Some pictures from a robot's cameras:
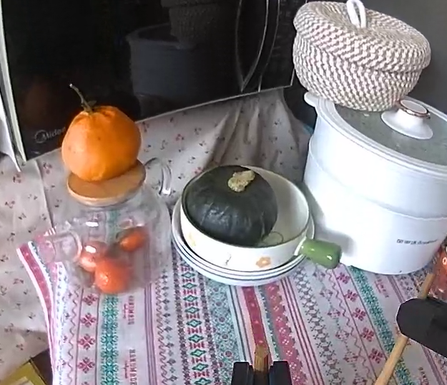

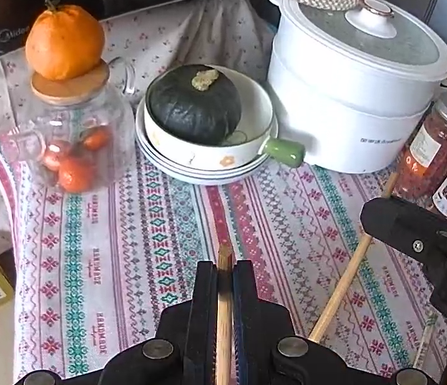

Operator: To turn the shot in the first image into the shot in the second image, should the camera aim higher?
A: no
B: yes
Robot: A
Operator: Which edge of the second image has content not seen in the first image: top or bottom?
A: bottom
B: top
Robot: A
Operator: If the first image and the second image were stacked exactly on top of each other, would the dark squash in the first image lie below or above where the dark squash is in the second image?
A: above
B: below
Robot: B
